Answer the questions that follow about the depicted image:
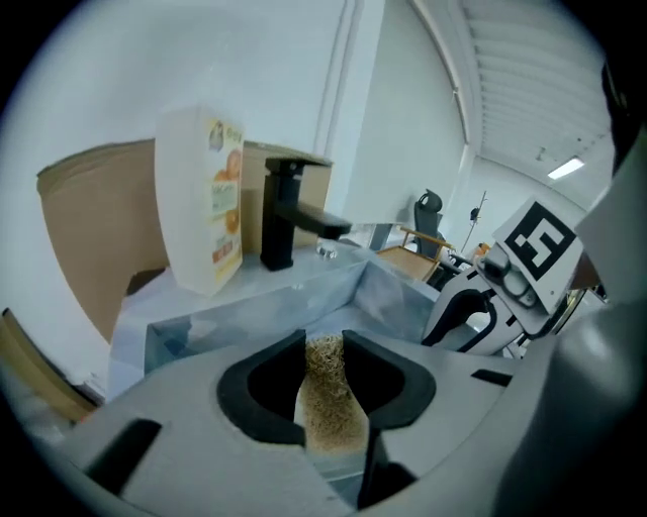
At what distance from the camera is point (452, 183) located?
2015 mm

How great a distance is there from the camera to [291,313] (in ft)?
0.865

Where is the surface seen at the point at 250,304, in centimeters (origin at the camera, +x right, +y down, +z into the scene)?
(-10.0, 6.7, 19.5)

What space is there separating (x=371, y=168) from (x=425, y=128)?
0.802 meters

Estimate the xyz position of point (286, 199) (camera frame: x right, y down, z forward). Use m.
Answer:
(-0.049, -0.078, 0.200)

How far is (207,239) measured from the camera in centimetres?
14.3

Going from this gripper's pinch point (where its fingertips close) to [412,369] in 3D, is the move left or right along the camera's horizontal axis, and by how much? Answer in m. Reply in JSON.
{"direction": "right", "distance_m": 0.030}

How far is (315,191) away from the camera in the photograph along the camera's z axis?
13.31 inches

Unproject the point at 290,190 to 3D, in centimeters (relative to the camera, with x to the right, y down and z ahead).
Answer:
(-4.4, -9.1, 19.8)

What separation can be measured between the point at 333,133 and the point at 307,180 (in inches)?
5.43

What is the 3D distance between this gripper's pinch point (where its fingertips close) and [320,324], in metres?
0.238

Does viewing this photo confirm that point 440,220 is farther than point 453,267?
Yes

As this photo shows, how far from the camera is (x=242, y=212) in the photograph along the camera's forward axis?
0.262m

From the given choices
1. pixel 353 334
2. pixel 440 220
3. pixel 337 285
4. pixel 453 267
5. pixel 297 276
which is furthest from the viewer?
pixel 440 220

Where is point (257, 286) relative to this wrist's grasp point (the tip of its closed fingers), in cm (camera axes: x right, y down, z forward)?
(-10.3, -0.9, 10.0)

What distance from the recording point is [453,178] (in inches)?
76.76

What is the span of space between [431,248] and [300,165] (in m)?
1.199

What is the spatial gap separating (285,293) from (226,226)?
5.01 inches

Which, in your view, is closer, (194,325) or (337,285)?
(194,325)

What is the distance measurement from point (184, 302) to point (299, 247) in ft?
0.807

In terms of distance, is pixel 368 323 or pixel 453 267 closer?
pixel 368 323

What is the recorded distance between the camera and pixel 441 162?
1.320 metres

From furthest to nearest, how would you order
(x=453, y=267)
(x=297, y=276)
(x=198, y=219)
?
(x=453, y=267) → (x=297, y=276) → (x=198, y=219)

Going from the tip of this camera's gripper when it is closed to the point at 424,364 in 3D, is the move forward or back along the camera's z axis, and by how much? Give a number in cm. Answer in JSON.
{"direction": "back", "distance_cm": 5.8}

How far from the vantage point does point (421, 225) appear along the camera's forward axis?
42.18 inches

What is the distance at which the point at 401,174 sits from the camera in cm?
92.4

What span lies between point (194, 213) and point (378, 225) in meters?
1.280
